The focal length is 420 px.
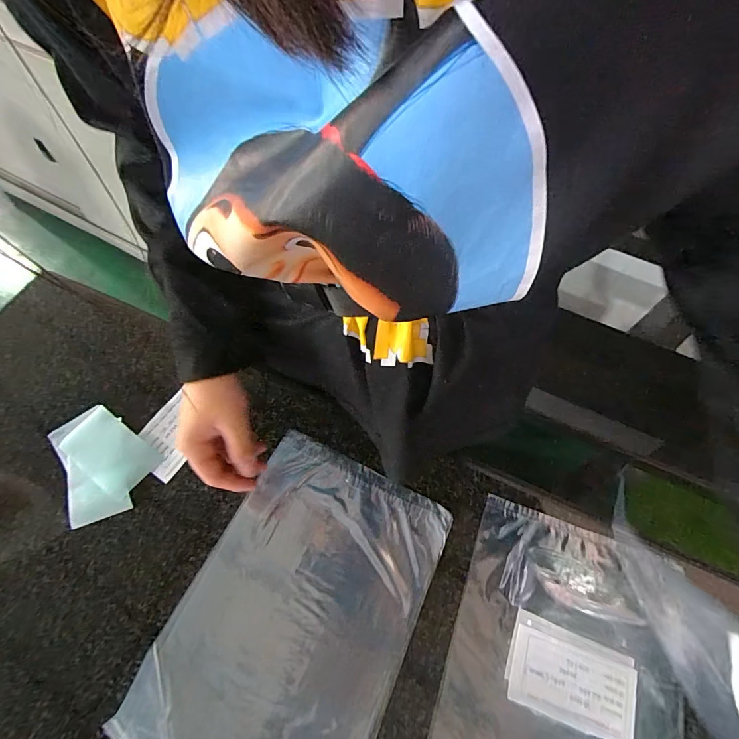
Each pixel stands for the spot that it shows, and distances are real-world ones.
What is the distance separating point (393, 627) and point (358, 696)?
0.060m

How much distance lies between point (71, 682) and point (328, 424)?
12.36 inches

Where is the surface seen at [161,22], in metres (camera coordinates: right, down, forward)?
(-0.072, -0.121, 0.145)

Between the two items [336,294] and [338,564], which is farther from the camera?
[338,564]

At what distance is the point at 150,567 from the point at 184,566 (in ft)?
0.107

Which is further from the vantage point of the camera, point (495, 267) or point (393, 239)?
point (495, 267)

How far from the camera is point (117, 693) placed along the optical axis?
0.351m

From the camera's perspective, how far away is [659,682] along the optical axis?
366 mm

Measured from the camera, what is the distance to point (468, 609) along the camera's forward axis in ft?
1.282

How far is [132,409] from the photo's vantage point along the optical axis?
472 mm

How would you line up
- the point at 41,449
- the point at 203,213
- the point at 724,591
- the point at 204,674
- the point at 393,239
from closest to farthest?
the point at 393,239, the point at 203,213, the point at 724,591, the point at 204,674, the point at 41,449

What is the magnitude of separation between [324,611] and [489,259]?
0.363 m

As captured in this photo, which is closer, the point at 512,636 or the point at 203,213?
the point at 203,213

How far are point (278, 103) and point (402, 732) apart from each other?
0.446 meters

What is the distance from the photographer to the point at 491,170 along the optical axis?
13.1 cm

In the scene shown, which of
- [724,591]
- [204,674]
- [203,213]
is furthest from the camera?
[204,674]

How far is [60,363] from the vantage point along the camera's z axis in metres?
0.507

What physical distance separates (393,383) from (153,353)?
356 millimetres

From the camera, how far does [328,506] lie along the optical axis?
0.431 m

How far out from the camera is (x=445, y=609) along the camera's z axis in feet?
1.278

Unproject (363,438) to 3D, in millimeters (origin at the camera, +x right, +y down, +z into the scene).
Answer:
(-7, 77, 460)

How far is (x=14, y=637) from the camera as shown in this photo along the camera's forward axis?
1.221 feet

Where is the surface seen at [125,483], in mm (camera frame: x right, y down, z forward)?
(-254, 118, 432)
